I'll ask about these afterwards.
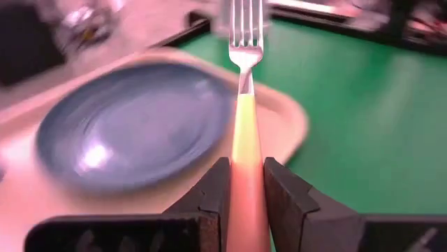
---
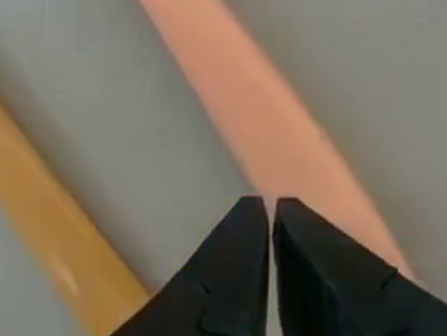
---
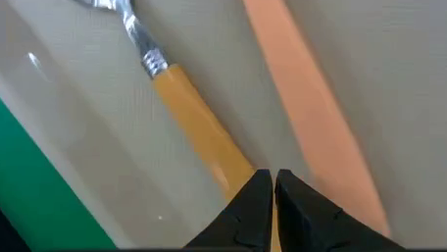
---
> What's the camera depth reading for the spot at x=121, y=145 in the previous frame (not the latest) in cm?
14.9 cm.
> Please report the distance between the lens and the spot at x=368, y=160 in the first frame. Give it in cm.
28.2 cm.
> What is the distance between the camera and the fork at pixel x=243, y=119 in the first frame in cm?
12.4 cm.
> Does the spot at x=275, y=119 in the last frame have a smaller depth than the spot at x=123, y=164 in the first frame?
Yes.
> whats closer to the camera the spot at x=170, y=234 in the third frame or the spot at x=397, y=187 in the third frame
The spot at x=397, y=187 in the third frame.
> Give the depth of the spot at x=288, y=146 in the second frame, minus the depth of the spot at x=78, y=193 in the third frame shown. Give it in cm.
-4.7 cm.
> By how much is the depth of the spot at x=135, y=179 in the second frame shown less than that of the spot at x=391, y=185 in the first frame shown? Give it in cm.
10.8 cm.
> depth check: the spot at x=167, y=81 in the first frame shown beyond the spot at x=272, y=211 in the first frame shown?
Yes.
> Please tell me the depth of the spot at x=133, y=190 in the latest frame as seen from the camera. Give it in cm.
16.5 cm.
